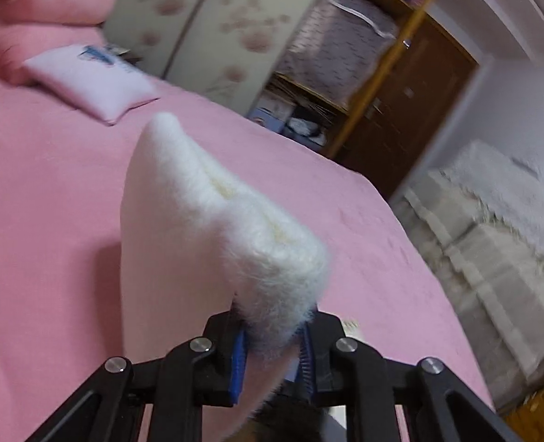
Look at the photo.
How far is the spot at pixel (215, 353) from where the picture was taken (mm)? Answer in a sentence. The z-distance from the camera to the spot at pixel (215, 353) is 80 mm.
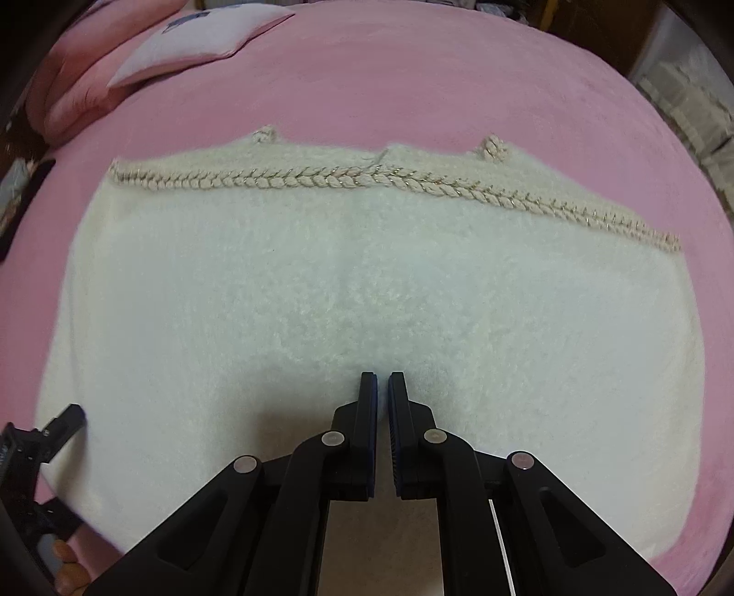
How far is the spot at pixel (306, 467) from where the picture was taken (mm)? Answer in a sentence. The z-distance from the camera to the spot at pixel (306, 467) is 68 mm.
